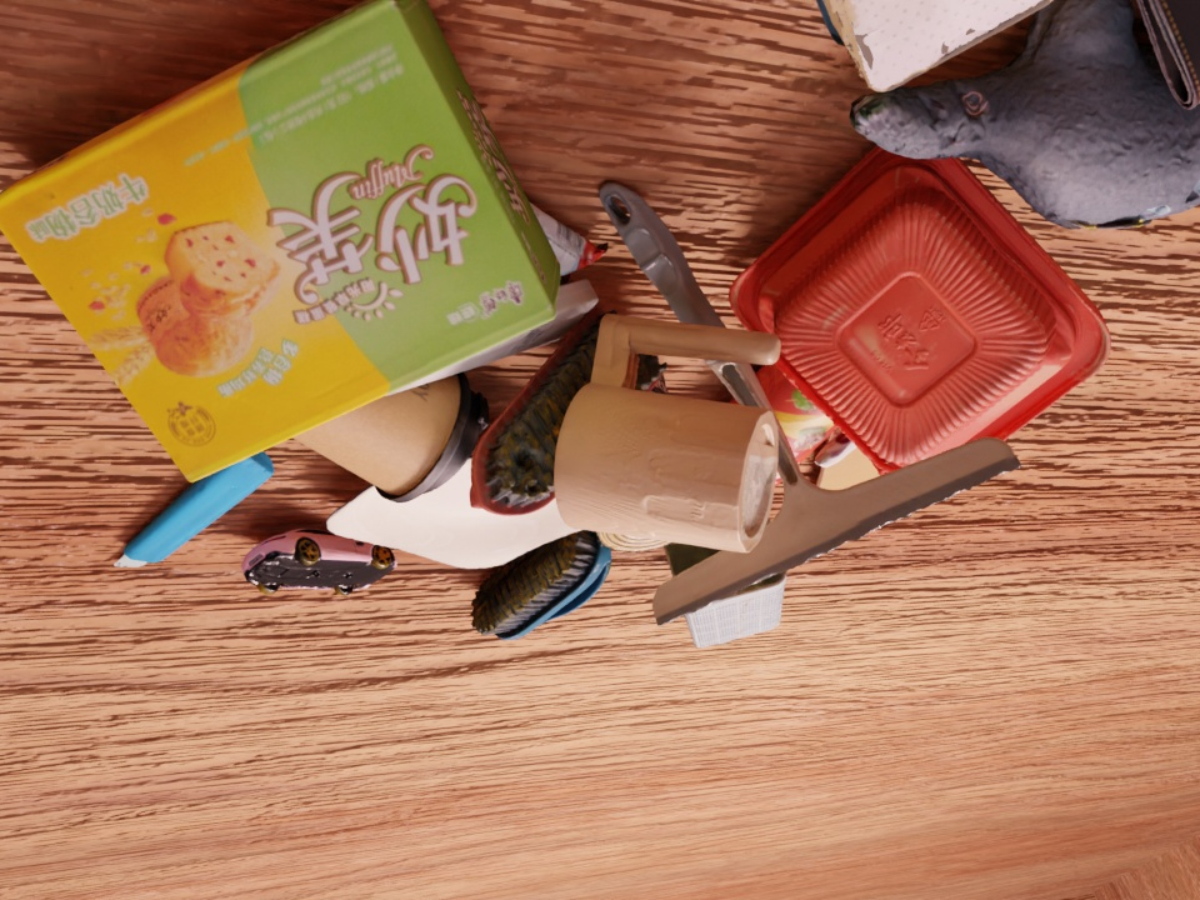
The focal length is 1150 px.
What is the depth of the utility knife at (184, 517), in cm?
77.9
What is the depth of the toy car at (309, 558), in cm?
84.8
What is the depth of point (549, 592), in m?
0.910
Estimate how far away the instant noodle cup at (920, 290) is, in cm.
67.3
